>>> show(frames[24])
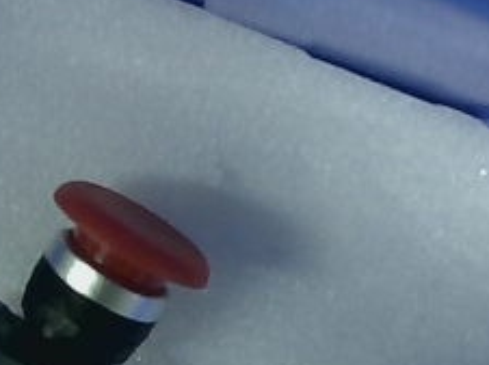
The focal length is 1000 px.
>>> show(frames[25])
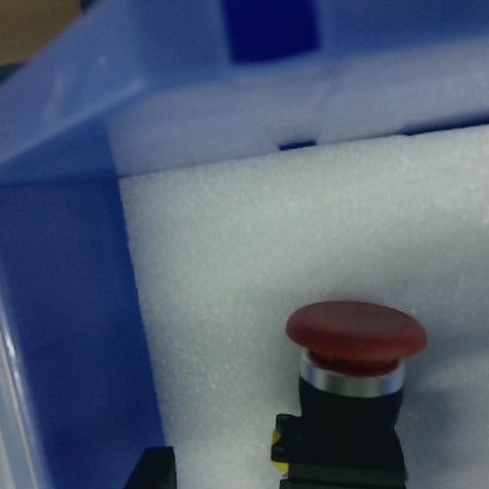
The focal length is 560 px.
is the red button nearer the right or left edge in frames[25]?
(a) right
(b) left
(a) right
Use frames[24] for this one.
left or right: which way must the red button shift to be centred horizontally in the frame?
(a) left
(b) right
(b) right
